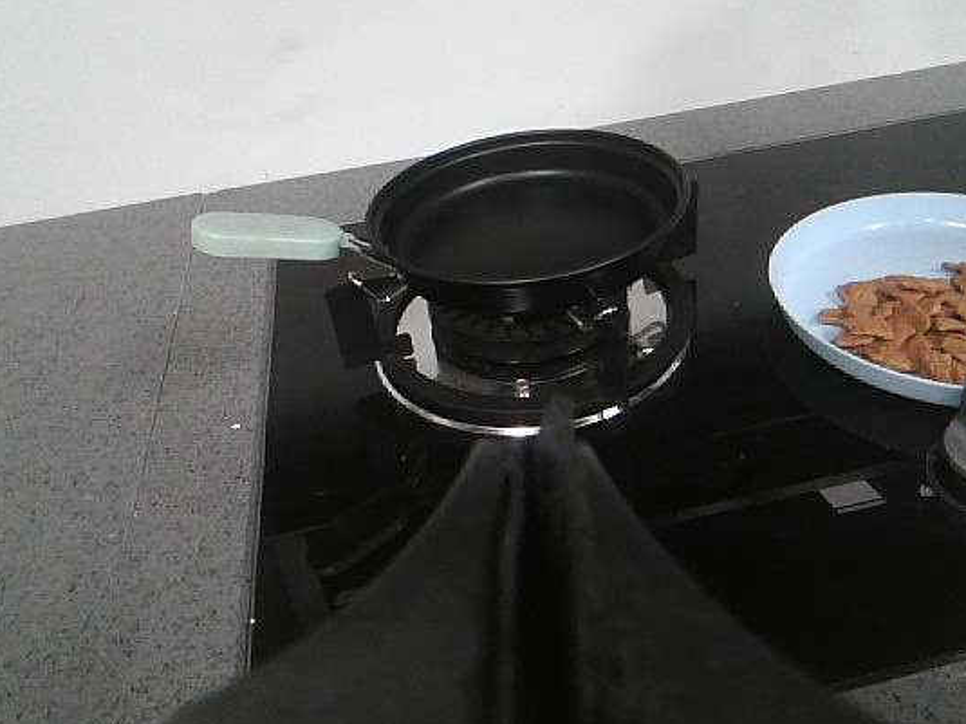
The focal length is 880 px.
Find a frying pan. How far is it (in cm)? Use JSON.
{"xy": [517, 224], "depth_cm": 48.9}
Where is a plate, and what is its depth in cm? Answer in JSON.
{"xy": [894, 233], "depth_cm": 53.4}
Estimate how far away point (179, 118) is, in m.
0.666
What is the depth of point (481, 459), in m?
0.112
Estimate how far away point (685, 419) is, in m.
0.432
